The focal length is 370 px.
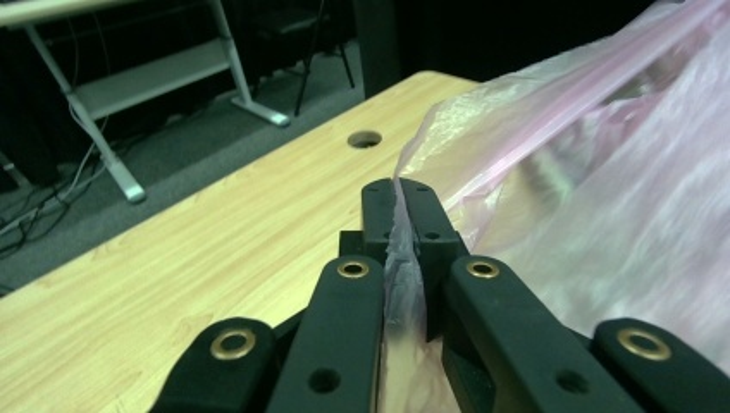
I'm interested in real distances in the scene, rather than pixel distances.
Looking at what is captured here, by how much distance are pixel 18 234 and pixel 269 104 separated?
125.2 cm

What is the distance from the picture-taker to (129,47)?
1.74m

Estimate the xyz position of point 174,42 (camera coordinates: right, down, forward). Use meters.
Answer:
(-0.941, -0.820, 1.850)

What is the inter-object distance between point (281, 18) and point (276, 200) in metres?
1.77

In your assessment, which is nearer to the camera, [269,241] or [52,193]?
[269,241]

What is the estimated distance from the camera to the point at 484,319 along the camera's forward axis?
6.0 centimetres

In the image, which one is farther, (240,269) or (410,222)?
(240,269)

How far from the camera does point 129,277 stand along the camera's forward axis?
36.9 cm

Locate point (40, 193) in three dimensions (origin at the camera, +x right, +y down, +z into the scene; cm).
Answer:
(-143.3, -5.5, 164.2)

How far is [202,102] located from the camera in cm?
213.1

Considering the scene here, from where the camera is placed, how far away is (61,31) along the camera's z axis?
60.53 inches

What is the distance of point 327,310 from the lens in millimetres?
63

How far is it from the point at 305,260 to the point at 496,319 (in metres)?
0.32

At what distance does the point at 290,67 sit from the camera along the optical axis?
2.39 metres

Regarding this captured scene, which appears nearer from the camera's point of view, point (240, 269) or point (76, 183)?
point (240, 269)

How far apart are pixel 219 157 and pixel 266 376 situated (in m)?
1.83

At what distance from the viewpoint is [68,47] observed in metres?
1.58
